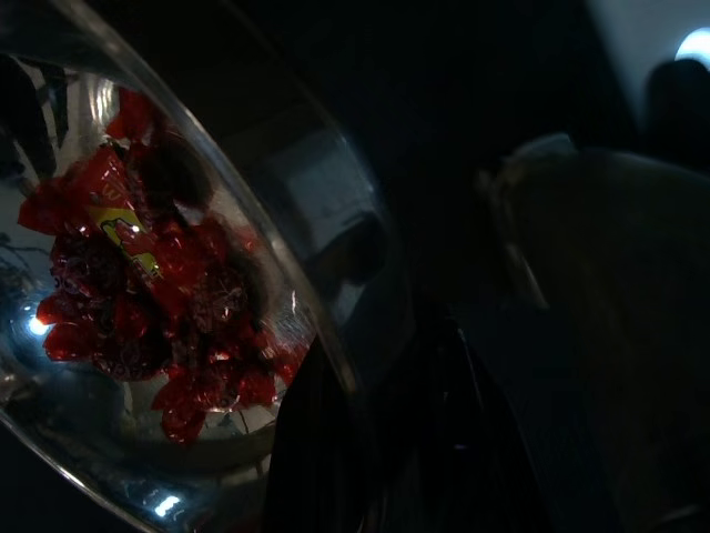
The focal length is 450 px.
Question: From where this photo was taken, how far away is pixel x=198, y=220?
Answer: 0.140 m

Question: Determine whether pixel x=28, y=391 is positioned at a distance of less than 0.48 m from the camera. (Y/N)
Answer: Y

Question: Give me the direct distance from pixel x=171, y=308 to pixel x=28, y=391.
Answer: 0.093 m

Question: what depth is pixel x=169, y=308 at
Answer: 0.161 m

